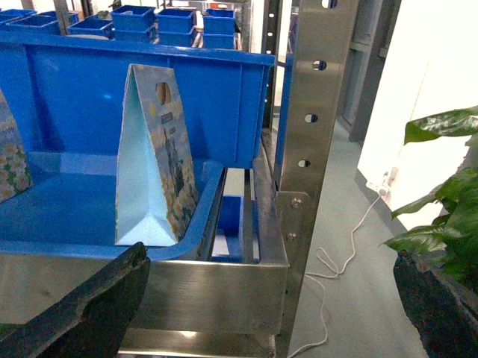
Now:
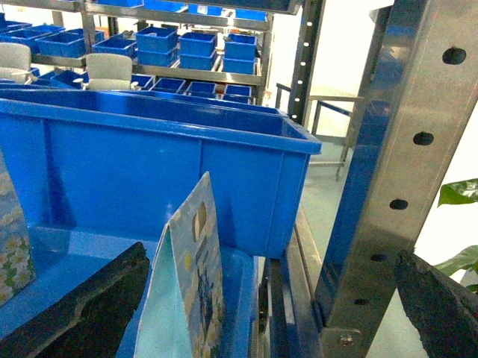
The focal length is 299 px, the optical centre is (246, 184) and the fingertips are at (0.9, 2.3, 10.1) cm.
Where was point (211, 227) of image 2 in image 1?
[177, 112]
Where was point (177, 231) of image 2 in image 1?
[140, 77]
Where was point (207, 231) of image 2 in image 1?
[173, 111]
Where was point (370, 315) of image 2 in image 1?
[313, 176]
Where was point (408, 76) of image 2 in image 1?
out of view
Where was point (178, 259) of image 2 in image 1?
[143, 97]
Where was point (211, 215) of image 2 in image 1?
[176, 102]
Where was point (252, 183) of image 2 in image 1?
[218, 96]
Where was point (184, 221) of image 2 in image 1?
[147, 75]
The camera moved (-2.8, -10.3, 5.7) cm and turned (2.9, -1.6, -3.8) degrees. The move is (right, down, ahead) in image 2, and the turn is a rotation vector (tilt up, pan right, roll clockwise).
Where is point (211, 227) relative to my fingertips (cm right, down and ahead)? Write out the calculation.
Match in image 1: (177, 112)
Lens distortion: small
Corrected for the turn = (177, 112) rotated by (-2.9, 1.6, 3.8) degrees = (191, 124)
Shift in y = 124 - 227 = -103 px
Pixels from centre = 124 - 184 = -60 px
Depth = (focal length * move down - pixels from centre * move ahead) / shift = (299 * (-10.3) - (-60) * 5.7) / (-103) = (-3079.7 - (-342)) / (-103) = -2737.7 / (-103) = 26.6 cm
Right of the camera = (x - centre x) * depth / focal length = (211 - 246) * 26.6 / 299 = -3.1 cm
Down from the camera = (y - centre y) * depth / focal length = (227 - 184) * 26.6 / 299 = 3.8 cm
Offset = (right, down, depth) - fingertips = (-3.1, 3.8, 26.6) - (0.9, 2.3, 10.1) = (-4.0, 1.5, 16.5) cm
Between the fingers? no
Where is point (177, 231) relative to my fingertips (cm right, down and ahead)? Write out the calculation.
Match in image 1: (140, 77)
Lens distortion: small
Corrected for the turn = (140, 77) rotated by (-2.9, 1.6, 3.8) degrees = (158, 88)
Shift in y = 88 - 231 = -143 px
Pixels from centre = 88 - 184 = -96 px
Depth = (focal length * move down - pixels from centre * move ahead) / shift = (299 * (-10.3) - (-96) * 5.7) / (-143) = (-3079.7 - (-547.2)) / (-143) = -2532.5 / (-143) = 17.7 cm
Right of the camera = (x - centre x) * depth / focal length = (177 - 246) * 17.7 / 299 = -4.1 cm
Down from the camera = (y - centre y) * depth / focal length = (231 - 184) * 17.7 / 299 = 2.8 cm
Offset = (right, down, depth) - fingertips = (-4.1, 2.8, 17.7) - (0.9, 2.3, 10.1) = (-5.0, 0.5, 7.6) cm
Between the fingers? no
